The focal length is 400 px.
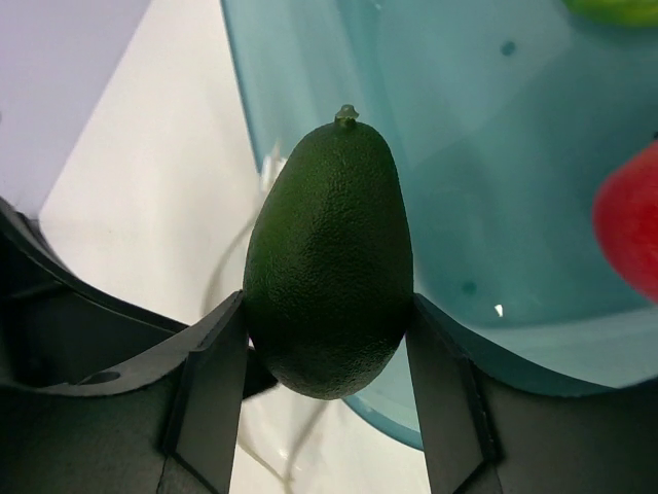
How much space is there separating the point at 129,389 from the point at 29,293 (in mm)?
93

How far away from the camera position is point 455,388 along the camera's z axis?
87mm

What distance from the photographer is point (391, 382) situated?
26.9 centimetres

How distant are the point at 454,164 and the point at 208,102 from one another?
0.272 meters

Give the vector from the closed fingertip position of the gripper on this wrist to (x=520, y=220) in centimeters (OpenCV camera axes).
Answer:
(10.3, -3.6, 6.8)

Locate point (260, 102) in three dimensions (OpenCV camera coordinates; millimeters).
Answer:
(-63, -130, 350)

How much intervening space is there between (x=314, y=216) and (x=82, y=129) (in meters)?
0.650

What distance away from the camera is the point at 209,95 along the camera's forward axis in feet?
1.307

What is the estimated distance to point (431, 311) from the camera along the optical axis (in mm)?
123

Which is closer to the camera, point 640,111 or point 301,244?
point 301,244

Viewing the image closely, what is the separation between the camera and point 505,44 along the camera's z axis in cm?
22.0

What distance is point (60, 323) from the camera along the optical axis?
5.27 inches

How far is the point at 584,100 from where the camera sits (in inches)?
7.76

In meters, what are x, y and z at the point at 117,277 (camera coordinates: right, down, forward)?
(-0.287, 0.035, 0.534)

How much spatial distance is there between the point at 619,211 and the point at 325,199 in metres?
0.111

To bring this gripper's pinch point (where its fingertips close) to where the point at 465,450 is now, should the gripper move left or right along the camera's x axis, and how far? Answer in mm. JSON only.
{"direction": "right", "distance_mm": 29}

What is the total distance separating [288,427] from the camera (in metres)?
0.333

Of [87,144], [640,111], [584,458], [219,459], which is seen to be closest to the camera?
[584,458]

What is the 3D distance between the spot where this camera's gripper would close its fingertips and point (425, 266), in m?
0.120

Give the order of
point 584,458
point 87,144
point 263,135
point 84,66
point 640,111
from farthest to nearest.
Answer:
point 87,144 > point 84,66 > point 263,135 > point 640,111 > point 584,458

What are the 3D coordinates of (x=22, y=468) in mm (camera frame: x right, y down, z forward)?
(-33, 23, 42)

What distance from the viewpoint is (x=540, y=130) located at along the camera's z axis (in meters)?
0.210

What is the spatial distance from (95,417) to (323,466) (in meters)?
0.299

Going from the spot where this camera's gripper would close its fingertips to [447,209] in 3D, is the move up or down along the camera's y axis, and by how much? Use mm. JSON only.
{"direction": "up", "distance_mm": 45}

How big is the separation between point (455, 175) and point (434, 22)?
0.097m

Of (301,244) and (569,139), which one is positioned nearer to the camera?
(301,244)

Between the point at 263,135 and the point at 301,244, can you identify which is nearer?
the point at 301,244
